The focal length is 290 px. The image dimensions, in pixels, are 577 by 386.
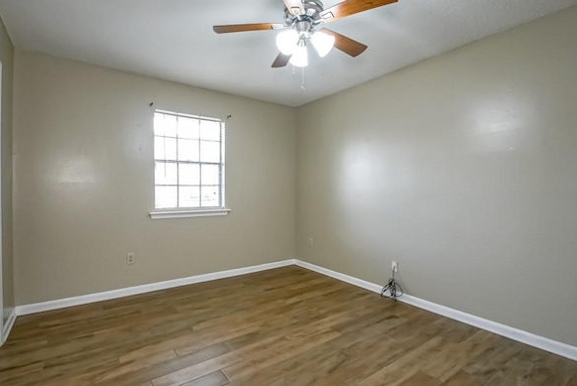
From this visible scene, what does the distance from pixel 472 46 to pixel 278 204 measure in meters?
3.03

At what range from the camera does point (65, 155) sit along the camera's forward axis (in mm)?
2926

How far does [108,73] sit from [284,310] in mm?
3137

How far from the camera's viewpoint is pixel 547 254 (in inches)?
89.7

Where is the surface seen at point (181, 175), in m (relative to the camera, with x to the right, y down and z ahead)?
(-1.37, -0.23, 3.72)

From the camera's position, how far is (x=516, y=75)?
242 cm

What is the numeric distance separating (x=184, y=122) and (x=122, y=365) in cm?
272

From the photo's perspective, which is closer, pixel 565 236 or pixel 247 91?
pixel 565 236

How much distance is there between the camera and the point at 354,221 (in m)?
3.78

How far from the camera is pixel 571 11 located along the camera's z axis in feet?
7.02

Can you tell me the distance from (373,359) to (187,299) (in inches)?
79.6

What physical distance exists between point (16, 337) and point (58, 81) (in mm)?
2345

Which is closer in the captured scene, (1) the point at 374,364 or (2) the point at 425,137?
(1) the point at 374,364

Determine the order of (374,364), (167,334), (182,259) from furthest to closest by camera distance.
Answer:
1. (182,259)
2. (167,334)
3. (374,364)

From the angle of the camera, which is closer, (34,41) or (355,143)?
(34,41)

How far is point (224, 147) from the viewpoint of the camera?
4002 millimetres

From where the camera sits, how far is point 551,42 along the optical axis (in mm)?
2232

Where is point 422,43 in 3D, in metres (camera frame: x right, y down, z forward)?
(1.22, -1.36, 2.66)

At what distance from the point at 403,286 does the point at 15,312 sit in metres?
3.84

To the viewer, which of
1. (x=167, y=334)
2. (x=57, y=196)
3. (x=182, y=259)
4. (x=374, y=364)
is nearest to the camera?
(x=374, y=364)

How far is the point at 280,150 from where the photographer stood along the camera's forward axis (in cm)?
454

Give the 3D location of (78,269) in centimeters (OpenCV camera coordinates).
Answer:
(-218, 79, 300)

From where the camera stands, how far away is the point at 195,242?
3.75m
